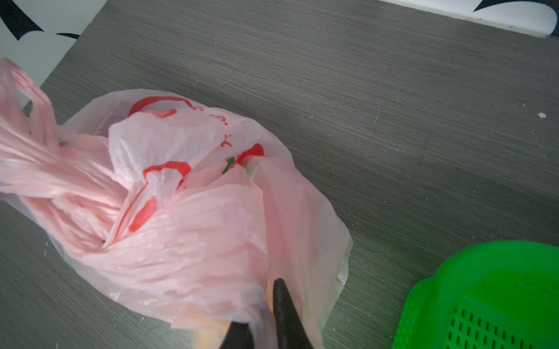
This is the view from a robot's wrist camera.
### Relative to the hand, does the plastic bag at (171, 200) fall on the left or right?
Left.

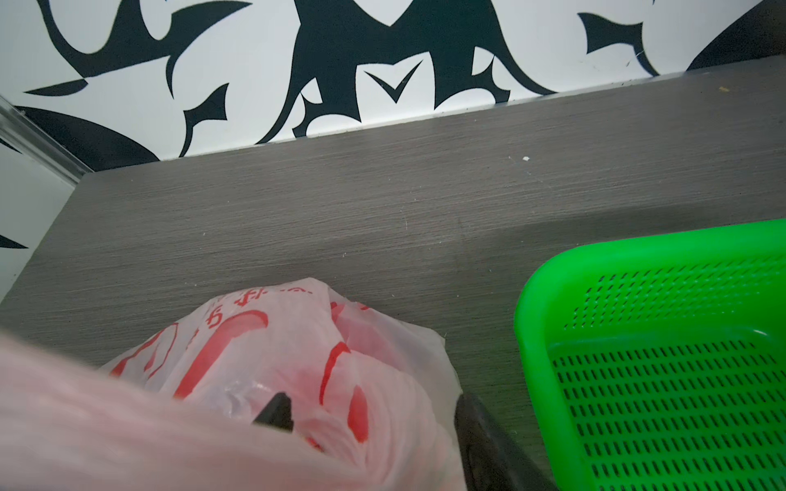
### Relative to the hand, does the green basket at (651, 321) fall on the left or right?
Right.

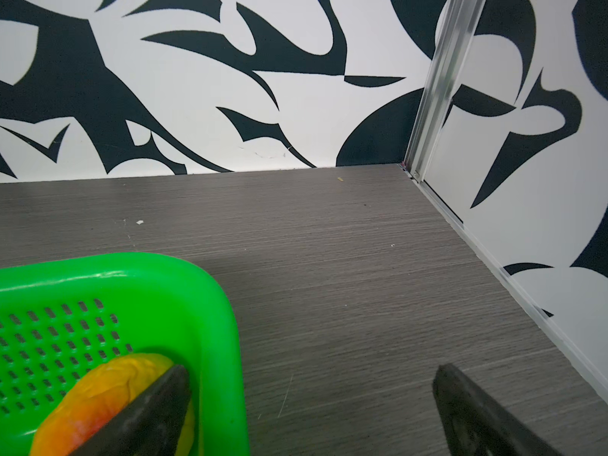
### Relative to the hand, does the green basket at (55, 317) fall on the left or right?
Left.

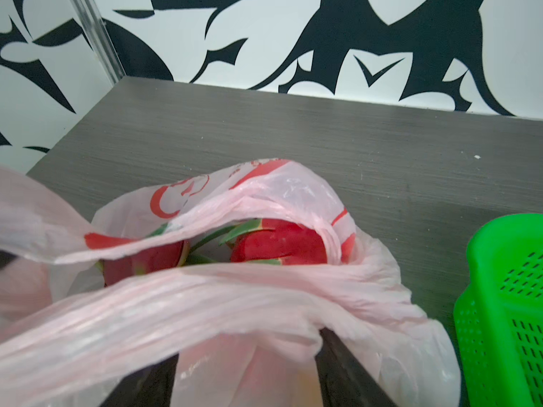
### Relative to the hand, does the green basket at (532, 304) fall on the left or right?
Right.

